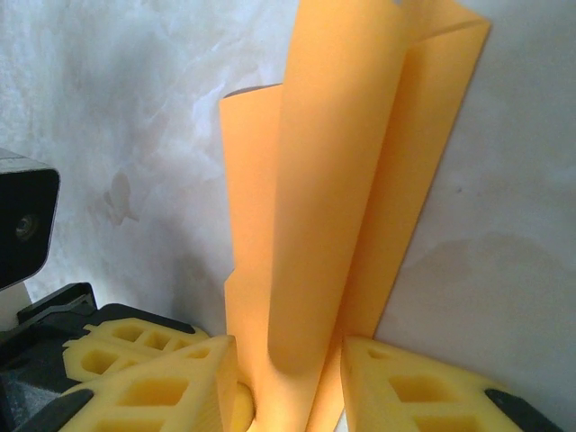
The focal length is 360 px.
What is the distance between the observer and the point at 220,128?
0.388 feet

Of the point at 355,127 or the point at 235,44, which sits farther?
the point at 235,44

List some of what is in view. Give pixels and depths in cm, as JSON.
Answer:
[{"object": "folded paper", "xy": [333, 180], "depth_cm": 7.6}]

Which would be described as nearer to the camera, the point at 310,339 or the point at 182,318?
the point at 310,339

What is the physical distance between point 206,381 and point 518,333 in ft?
0.195

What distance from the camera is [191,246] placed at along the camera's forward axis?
145 mm

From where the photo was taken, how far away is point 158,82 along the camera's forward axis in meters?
0.142

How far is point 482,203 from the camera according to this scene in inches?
2.62

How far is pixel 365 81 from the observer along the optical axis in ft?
0.225

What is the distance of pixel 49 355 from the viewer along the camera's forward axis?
11.6cm

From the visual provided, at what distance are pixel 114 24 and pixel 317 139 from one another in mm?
142

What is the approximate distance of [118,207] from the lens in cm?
19.4

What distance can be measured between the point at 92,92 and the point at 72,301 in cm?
11.4

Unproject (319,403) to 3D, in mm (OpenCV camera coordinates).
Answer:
(9, 53, 102)

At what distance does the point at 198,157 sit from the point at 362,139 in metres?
0.076

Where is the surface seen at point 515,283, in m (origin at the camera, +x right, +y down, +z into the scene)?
(0.042, 0.012, 0.065)

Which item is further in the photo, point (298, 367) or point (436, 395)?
point (298, 367)

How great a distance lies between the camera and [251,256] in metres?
0.116
